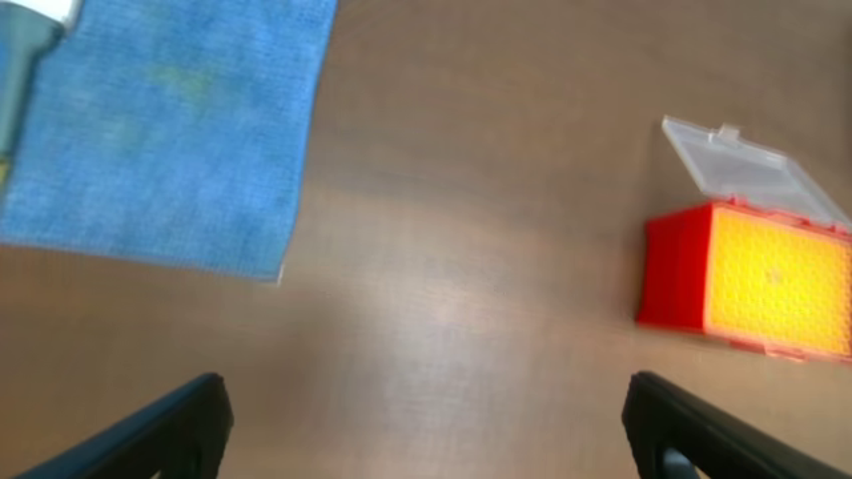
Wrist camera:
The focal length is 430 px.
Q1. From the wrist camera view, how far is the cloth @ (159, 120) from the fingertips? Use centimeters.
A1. Estimated at 24.9 cm.

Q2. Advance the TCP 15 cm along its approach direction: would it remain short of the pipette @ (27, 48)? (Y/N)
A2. Y

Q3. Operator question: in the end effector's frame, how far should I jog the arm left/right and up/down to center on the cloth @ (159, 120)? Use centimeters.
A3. The in-plane displacement from the gripper axis to the cloth @ (159, 120) amounts to 16.8 cm left and 2.4 cm up.

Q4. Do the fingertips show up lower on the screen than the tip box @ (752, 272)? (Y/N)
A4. Y.

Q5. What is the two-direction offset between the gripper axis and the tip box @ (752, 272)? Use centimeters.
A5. Move the gripper 20.4 cm right and 6.5 cm down.

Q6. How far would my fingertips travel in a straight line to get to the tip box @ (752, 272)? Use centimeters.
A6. 27.9 cm away.

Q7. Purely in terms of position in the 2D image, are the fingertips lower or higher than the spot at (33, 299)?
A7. In the 2D image, the fingertips appear lower than the spot at (33, 299).

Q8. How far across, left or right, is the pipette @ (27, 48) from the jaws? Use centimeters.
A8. Best guess: 23.7 cm left.

